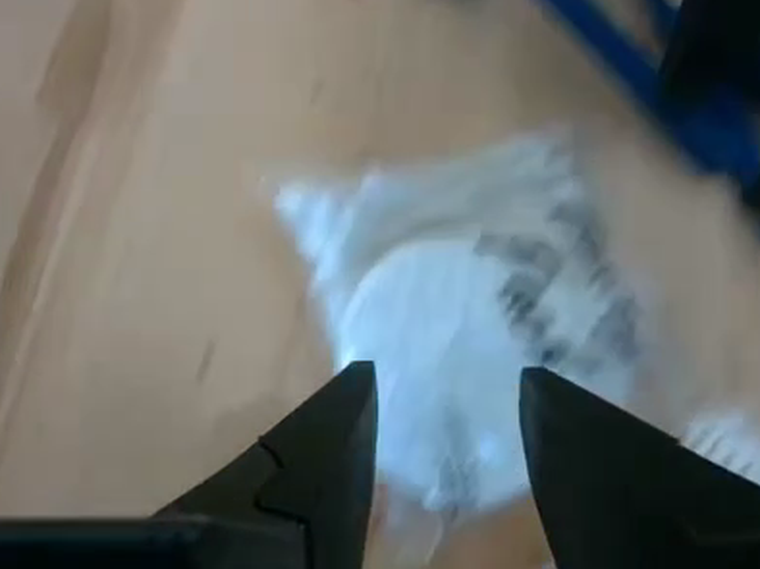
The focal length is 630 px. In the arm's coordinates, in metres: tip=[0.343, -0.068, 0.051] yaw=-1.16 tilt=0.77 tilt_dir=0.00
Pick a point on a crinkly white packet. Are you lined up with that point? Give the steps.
Crinkly white packet: at (444, 332)
Going straight down, the gripper lands at: (370, 420)
Error right in the picture ~ 0.019 m
Error up in the picture ~ 0.022 m
Picture right, in the arm's axes = (cos(yaw), sin(yaw)) = (cos(-1.16), sin(-1.16)) = (0.399, -0.917)
Picture up, in the arm's axes = (-sin(yaw), cos(yaw)) = (0.917, 0.399)
Move = error right * picture right + error up * picture up = 0.019 * (0.399, -0.917) + 0.022 * (0.917, 0.399) = (0.028, -0.009) m
Target = tip + move = (0.343, -0.068) + (0.028, -0.009) = (0.371, -0.077) m
Distance to move = sqrt(0.028**2 + (-0.009)**2) = 0.029 m
Lined up (within 0.02 m)? 0.029 >= 0.02, so no
